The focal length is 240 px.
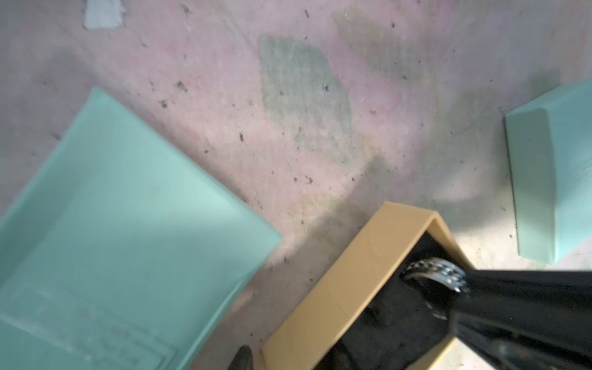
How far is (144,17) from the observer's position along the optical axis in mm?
74

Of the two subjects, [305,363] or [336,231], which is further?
[336,231]

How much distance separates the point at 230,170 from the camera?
0.083 metres

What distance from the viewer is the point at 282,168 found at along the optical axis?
90 millimetres

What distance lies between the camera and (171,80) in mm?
77

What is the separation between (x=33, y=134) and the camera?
6.6 centimetres

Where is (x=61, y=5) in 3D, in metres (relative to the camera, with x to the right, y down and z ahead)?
(-0.061, -0.044, 0.067)

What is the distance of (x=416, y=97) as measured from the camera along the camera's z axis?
0.357ft

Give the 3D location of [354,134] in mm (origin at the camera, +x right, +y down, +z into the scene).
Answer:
(23, -18, 99)

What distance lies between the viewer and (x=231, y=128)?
0.083 meters

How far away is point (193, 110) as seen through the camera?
79 mm

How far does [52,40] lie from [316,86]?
0.075 metres

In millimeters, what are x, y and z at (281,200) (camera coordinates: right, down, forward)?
(-6, 6, 90)

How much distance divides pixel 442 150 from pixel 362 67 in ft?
0.173

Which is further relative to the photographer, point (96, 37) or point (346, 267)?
point (346, 267)

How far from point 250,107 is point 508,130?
131 millimetres

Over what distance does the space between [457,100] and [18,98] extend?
0.510 ft

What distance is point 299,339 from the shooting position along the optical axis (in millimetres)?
82

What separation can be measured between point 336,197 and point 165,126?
0.210ft

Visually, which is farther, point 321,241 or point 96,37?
point 321,241

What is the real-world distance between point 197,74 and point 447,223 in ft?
0.405
